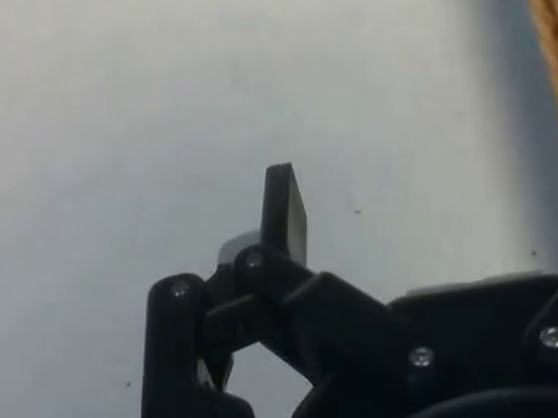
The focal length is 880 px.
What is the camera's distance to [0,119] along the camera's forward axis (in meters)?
0.449

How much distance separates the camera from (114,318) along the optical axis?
49.3 centimetres

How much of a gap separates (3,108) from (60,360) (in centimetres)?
14.8

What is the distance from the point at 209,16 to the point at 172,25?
18 millimetres

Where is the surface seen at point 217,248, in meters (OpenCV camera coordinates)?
(-0.033, 0.021, 0.470)

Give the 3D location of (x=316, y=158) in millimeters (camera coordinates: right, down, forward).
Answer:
(19, -25, 445)

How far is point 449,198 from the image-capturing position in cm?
44.8

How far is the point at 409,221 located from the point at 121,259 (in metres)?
0.154

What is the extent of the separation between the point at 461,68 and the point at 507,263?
0.109 m

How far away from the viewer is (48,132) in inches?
17.71

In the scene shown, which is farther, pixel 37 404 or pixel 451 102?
pixel 37 404

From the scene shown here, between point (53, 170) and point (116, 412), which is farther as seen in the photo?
point (116, 412)

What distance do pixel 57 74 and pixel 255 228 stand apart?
12.0 cm

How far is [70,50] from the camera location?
43.2 cm

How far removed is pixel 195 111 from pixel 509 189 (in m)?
0.161

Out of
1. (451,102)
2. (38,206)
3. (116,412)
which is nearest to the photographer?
(451,102)

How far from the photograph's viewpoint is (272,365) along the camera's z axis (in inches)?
19.58

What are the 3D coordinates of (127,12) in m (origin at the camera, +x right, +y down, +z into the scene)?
(-0.069, -0.090, 0.422)

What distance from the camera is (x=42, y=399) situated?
519 mm

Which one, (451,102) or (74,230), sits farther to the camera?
(74,230)

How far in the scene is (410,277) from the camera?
469 millimetres

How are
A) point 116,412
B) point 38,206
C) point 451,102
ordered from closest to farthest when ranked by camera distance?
point 451,102 < point 38,206 < point 116,412

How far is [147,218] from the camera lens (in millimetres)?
465
